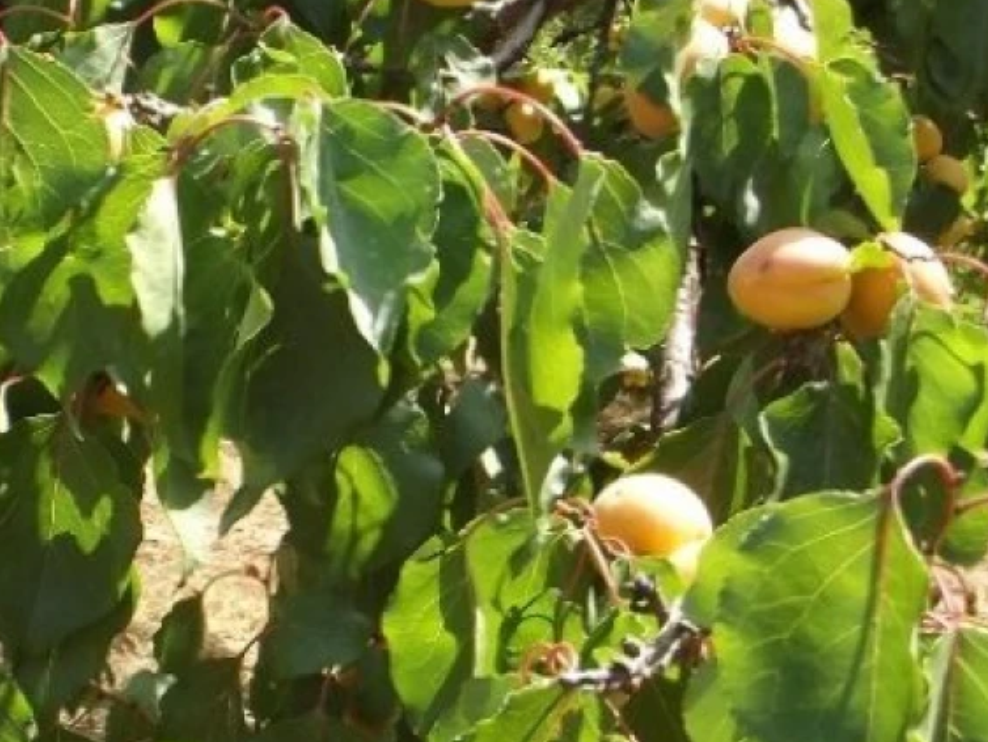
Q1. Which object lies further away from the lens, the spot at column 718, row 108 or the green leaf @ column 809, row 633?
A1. The spot at column 718, row 108.

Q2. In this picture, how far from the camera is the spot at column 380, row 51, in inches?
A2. About 59.9 in.

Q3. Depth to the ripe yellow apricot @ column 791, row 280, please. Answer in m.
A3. About 1.220 m.

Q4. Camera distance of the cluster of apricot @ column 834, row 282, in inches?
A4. About 48.1 in.

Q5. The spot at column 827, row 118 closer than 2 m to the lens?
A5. Yes.

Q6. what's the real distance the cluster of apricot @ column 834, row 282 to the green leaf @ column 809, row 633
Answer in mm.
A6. About 299 mm.

